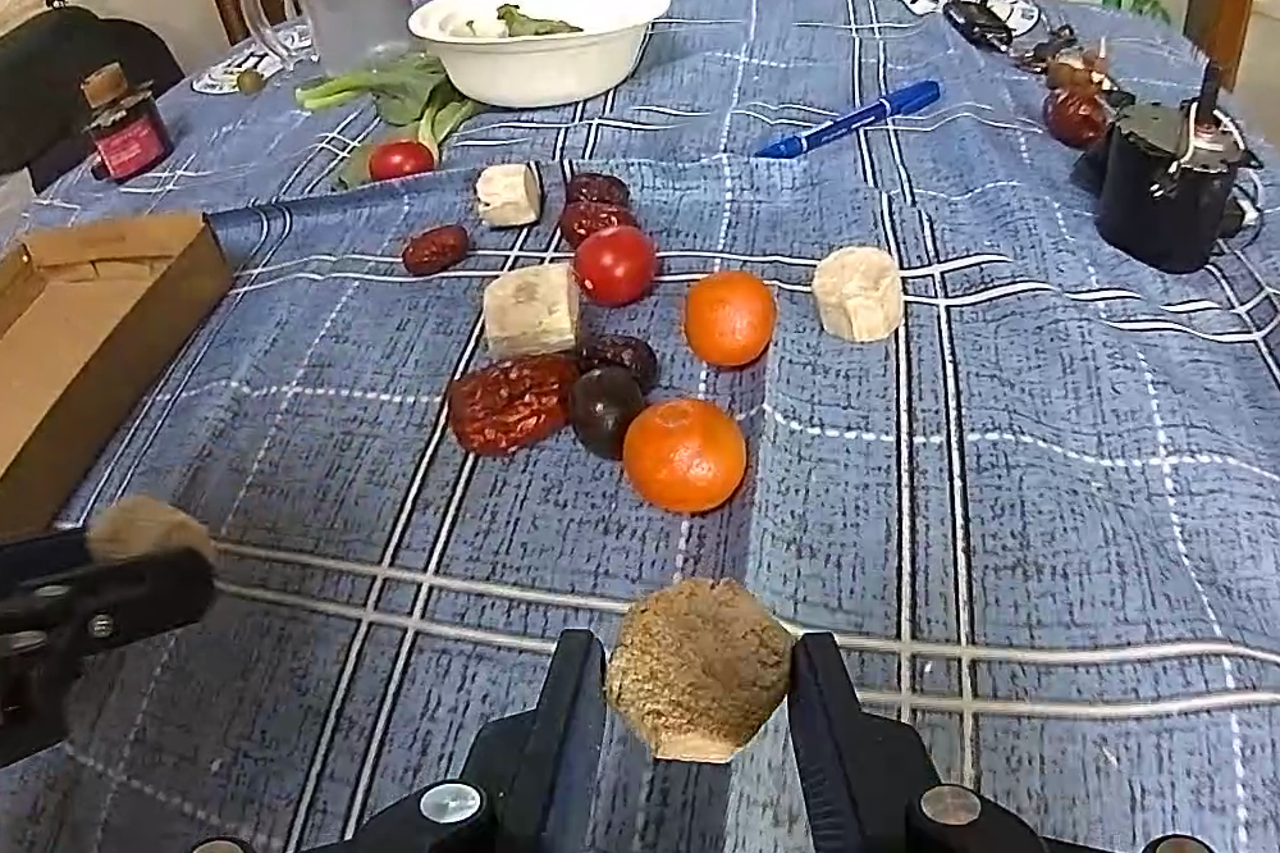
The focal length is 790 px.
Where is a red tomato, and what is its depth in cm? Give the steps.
Position in the image: (616, 263)
Opposite edges: (600, 232), (635, 302)
Size in pixels = √((635 − 600)² + (302 − 232)²) = 78 px
Real size ≈ 2.9 cm
Depth = focal length × real size / size in pixels = 790 × 2.9 / 78 = 29.4 cm
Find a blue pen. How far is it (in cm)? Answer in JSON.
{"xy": [848, 118], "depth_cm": 36.8}
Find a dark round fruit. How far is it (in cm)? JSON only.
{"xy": [607, 410], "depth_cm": 23.0}
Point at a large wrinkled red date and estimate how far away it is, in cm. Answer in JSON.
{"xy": [515, 404], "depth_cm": 23.6}
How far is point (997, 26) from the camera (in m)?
0.445
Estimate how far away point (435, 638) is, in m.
0.202
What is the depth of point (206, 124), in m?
0.503
